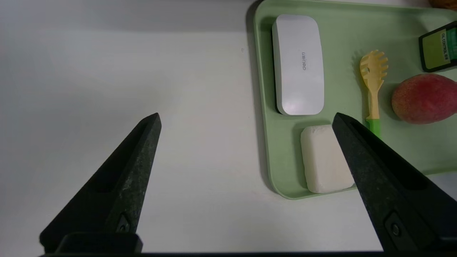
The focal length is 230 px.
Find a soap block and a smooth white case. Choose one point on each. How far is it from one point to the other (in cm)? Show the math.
Soap block: at (327, 172), depth ≈ 28.8 cm
Smooth white case: at (297, 48), depth ≈ 28.6 cm
Offset in the image plane ≈ 15.9 cm
Depth offset = 28.8 - 28.6 = 0.2 cm
Straight-line distance = √(offset in the image plane² + depth offset²) = √(15.9² + 0.2²) = 15.9 cm
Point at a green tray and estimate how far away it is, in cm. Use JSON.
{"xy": [361, 28], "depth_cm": 35.5}
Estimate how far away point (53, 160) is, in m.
0.247
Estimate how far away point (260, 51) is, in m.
0.297
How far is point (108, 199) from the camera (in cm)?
7.1
